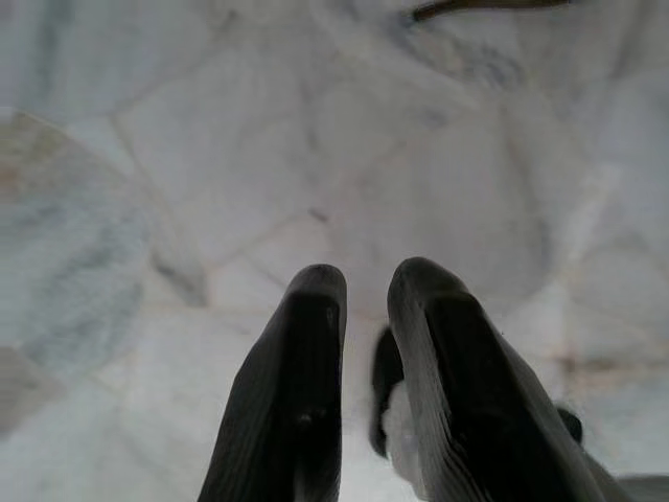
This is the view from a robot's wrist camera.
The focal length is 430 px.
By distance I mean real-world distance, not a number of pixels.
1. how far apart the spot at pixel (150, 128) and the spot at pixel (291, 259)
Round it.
Approx. 38 centimeters
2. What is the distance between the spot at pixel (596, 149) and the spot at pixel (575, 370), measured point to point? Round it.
Approx. 42 centimeters
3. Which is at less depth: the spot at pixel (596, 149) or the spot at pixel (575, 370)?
The spot at pixel (575, 370)
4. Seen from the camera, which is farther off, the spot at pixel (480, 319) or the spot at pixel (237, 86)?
The spot at pixel (237, 86)
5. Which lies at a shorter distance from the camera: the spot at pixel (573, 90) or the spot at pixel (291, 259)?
The spot at pixel (291, 259)
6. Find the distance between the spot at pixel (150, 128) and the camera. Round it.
Approx. 79 centimeters
